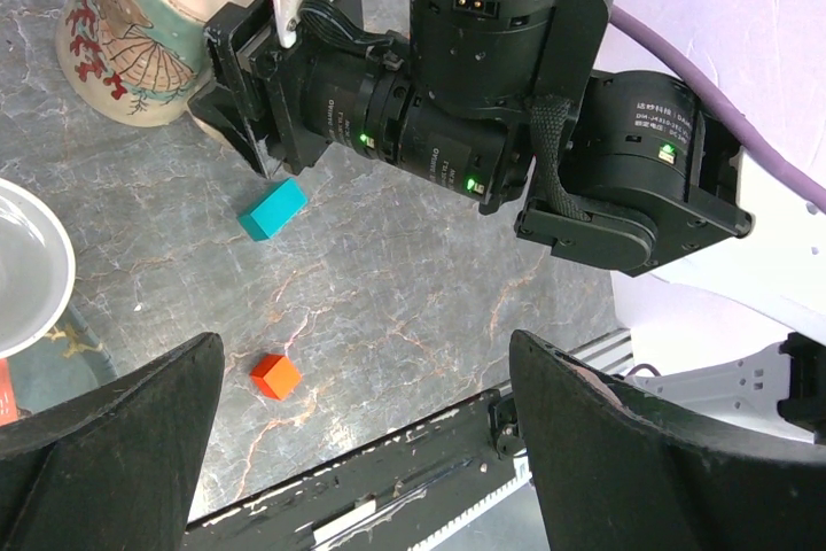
- If the arm must stay on the far side of the orange block at (x=275, y=375) from the mug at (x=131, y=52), which side of the orange block at (x=275, y=375) should it be on, left or right?
- right
- If image x increased to the left instead, would the x of the mug minus the x of the orange block at (x=275, y=375) be negative or positive?
- positive
- Going from the bottom of the image toward the top, which do you get to later: the teal block at (x=266, y=217) or the orange block at (x=275, y=375)?
- the teal block
